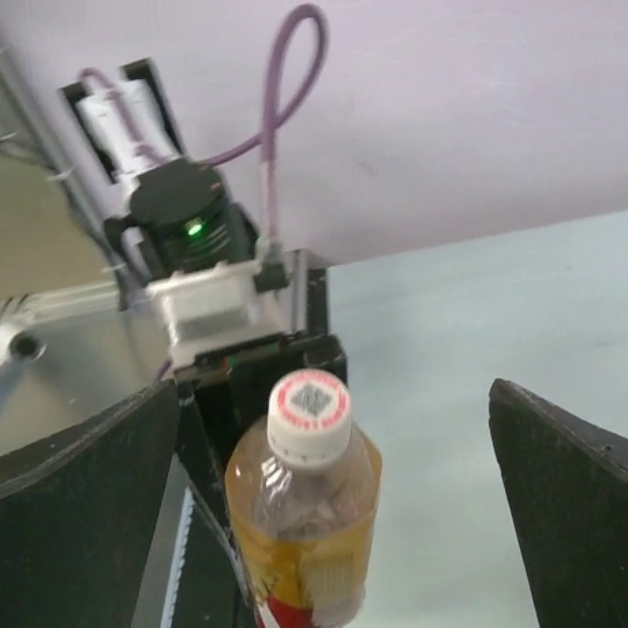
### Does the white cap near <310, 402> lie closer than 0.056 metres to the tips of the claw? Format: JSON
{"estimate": true}

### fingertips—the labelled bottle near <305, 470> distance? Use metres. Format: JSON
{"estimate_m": 0.060}

